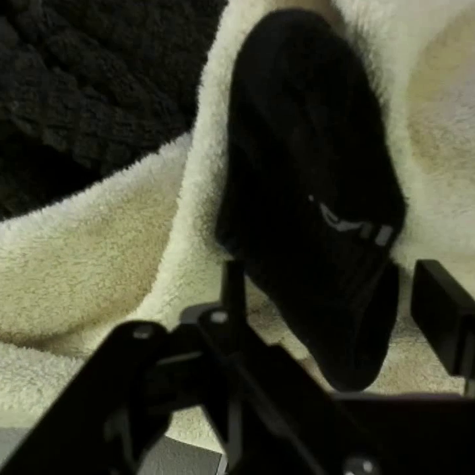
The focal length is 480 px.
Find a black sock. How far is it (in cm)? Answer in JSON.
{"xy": [311, 212], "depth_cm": 17.8}
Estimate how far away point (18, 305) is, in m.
0.224
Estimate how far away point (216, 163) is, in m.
0.186
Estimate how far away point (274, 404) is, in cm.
8.5
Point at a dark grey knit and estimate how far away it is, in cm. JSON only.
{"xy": [0, 97], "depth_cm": 19.3}
